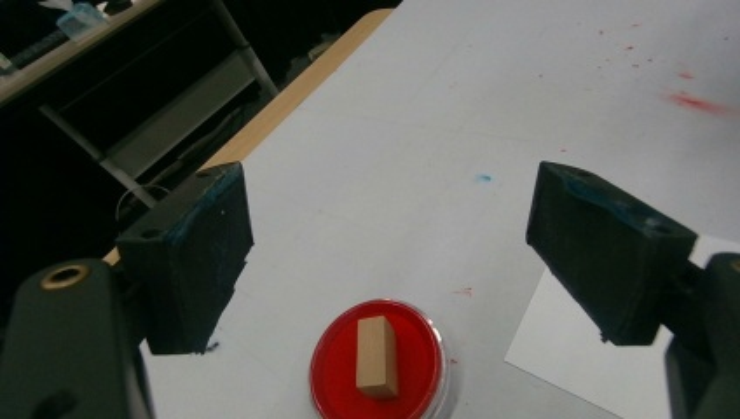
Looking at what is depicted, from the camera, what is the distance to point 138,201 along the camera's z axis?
1.535m

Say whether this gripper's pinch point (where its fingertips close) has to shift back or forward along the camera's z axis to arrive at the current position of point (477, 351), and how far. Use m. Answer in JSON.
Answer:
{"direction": "forward", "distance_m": 0.099}

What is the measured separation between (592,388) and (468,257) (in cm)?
9.7

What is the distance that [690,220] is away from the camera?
0.211 metres

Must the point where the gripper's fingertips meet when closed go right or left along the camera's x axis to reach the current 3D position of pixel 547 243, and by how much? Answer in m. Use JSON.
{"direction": "right", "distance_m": 0.041}

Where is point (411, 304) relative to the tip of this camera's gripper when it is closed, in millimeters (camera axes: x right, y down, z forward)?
(19, 61, 117)

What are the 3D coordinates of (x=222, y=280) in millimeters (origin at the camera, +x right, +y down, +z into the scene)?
(-35, 16, 88)

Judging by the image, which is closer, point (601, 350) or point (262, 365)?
point (601, 350)

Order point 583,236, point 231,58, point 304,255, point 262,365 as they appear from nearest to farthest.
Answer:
1. point 583,236
2. point 262,365
3. point 304,255
4. point 231,58

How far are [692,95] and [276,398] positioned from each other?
34.9 centimetres

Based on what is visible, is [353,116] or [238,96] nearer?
[353,116]

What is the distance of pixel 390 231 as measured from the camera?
0.285 meters

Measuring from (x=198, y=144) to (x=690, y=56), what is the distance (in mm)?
1681

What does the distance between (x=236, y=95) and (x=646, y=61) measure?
168.6 centimetres

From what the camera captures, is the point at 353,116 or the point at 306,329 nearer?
the point at 306,329

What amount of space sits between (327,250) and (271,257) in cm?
5.1

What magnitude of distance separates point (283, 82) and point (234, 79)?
24.9 cm

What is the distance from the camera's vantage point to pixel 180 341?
7.4 cm

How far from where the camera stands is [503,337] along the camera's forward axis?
207 millimetres

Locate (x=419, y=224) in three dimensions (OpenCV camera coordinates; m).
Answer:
(0.036, 0.011, 0.279)

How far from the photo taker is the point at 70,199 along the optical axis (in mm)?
1379

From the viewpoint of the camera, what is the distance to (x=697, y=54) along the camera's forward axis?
0.290m

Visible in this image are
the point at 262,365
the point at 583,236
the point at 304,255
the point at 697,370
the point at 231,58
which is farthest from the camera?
the point at 231,58

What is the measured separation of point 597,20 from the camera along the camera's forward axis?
365mm

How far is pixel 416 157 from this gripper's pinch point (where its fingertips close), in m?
0.227

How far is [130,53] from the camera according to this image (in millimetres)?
1378

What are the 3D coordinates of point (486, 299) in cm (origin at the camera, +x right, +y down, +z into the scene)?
(6.9, 5.3, 22.4)
